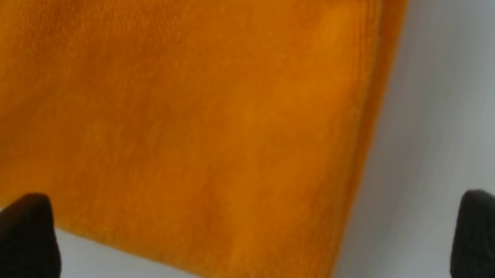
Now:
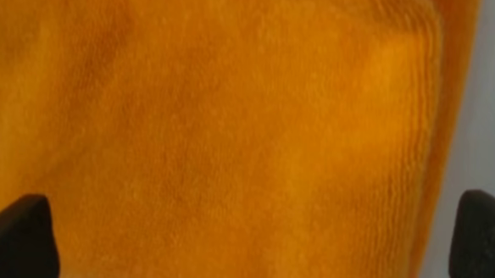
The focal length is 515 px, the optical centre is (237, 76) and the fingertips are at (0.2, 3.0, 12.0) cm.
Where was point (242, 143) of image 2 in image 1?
[201, 92]
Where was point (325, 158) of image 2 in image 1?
[276, 106]
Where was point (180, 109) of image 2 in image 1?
[143, 60]
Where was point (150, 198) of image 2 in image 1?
[111, 140]
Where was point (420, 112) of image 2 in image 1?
[360, 65]
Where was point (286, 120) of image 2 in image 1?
[242, 72]
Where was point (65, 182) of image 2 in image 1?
[28, 122]
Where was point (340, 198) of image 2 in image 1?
[288, 139]
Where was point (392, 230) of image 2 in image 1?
[332, 164]
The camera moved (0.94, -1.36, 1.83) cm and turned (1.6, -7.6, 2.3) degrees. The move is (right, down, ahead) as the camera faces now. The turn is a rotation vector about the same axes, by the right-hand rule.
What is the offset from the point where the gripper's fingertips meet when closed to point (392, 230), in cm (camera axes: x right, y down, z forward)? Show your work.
Match in image 1: (332, 164)
Lens distortion: small
With the camera's turn undone = (332, 164) rotated by (-1.6, 7.6, -2.3) degrees = (409, 177)
Disparity in y = 177 − 230 = -53 px
Pixels from centre = 177 − 76 = 101 px
Depth = (focal length × move down − pixels from centre × move ahead) / disparity = (515 × (-1.36) − 101 × 1.83) / (-53) = (-700.4 − 184.83) / (-53) = -885.23 / (-53) = 16.7 cm
Right of the camera = (x − centre x) × depth / focal length = (392 − 237) × 16.7 / 515 = 5.0 cm
Down from the camera = (y − centre y) × depth / focal length = (230 − 76) × 16.7 / 515 = 5.0 cm
From the fingertips = (right, down, depth) − fingertips = (5.0, 5.0, 16.7) − (0.2, 3.0, 12.0) = (4.8, 2.0, 4.7) cm
Would the fingertips close on that exact spot? no
